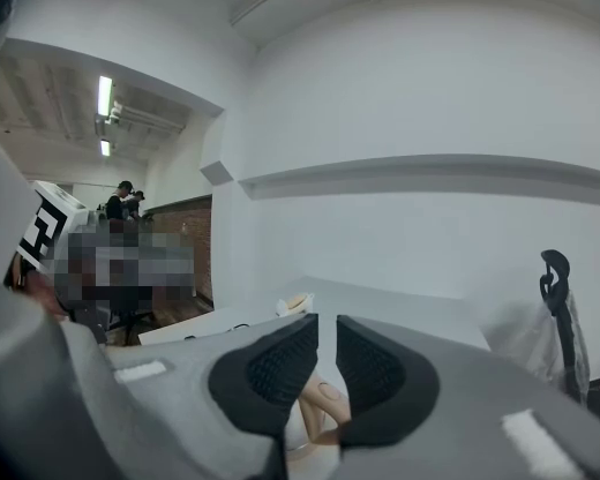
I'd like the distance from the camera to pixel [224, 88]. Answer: 122 centimeters, roughly.
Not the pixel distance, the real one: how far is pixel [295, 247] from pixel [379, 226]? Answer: I get 60 centimeters.
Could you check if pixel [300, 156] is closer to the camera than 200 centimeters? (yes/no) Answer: yes
